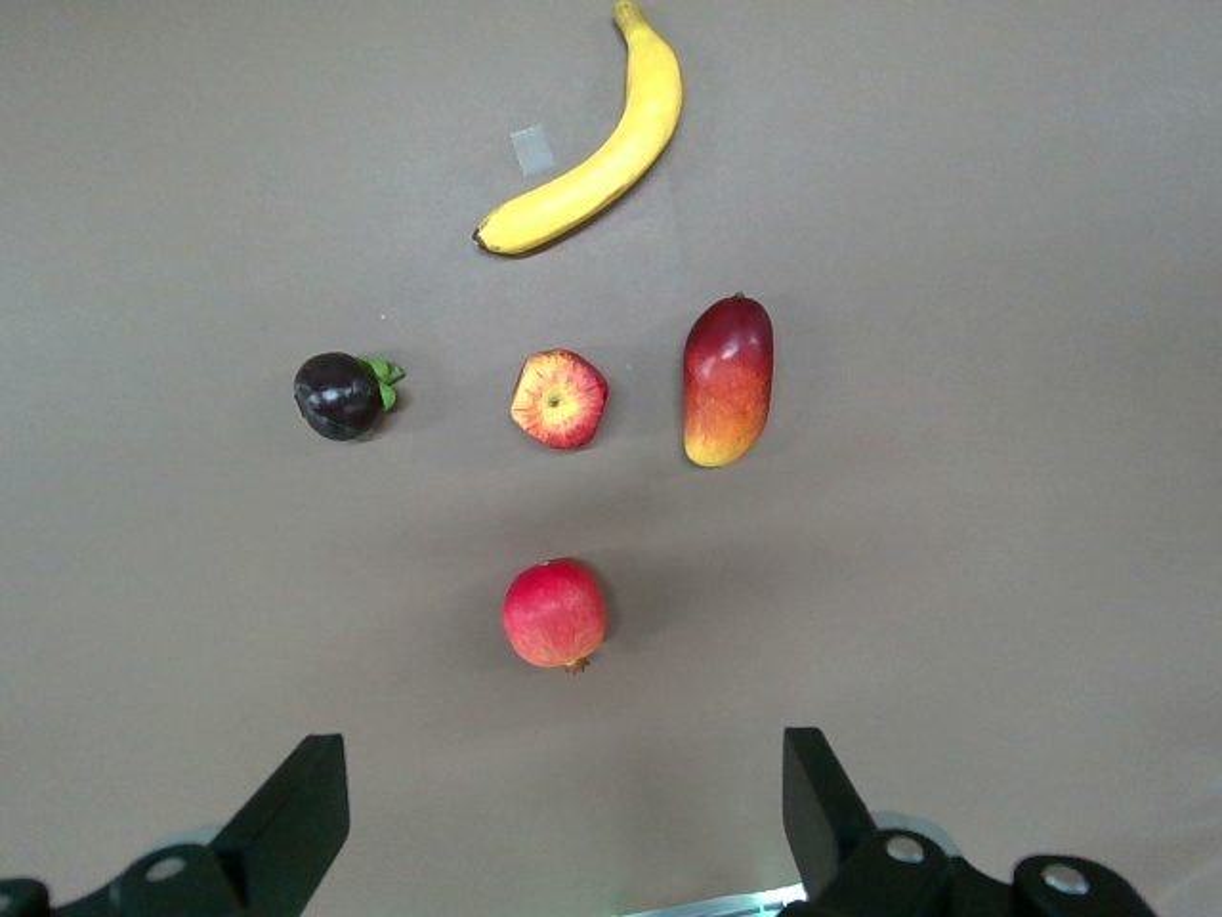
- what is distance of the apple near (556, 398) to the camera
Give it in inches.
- Roughly 19.9 in from the viewpoint.
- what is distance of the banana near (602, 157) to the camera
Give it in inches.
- Roughly 19.8 in from the viewpoint.
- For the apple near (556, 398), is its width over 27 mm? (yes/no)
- Yes.
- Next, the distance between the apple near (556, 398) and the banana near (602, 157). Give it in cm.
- It's about 16.7 cm.
